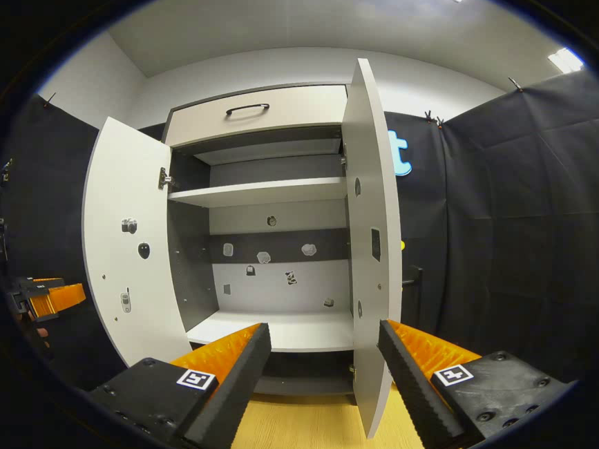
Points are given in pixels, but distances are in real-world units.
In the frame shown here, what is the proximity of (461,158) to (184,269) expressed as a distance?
50.08 inches

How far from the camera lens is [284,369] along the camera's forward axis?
23.56 inches

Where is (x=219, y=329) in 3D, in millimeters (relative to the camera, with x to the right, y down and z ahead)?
(-249, 355, 567)

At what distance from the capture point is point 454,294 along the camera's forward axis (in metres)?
0.85

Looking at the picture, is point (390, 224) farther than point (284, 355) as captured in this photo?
No

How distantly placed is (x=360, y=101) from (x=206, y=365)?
13.96 inches

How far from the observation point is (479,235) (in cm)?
75.0

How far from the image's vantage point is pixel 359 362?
1.278ft

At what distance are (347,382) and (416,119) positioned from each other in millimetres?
1388

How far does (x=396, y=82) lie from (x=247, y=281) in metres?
1.49

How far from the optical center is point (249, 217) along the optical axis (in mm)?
766

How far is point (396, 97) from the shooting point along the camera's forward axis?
1007 millimetres

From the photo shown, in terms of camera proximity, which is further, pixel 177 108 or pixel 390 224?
pixel 177 108

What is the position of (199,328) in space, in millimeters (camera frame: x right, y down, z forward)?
(-315, 356, 560)

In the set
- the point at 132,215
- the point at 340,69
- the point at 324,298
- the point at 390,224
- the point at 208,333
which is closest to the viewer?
the point at 390,224

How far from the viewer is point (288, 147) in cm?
63.3

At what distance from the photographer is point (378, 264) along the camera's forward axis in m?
0.25
